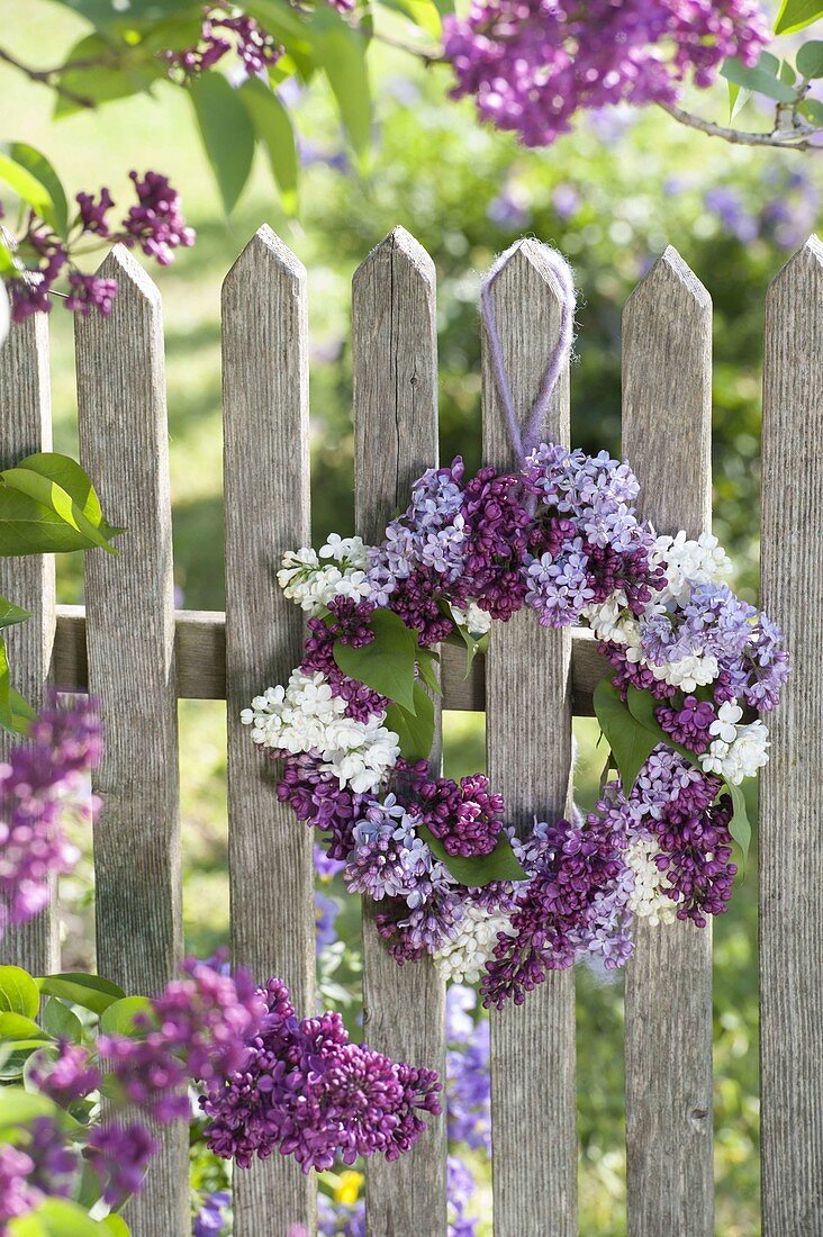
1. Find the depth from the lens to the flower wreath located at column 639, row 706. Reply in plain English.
Somewhere near 1.37 m.
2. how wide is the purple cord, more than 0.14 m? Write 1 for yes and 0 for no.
0
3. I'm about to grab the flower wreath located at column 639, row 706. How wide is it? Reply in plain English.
0.37 m or so.
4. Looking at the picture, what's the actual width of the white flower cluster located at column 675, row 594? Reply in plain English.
About 0.08 m, judging by the image.
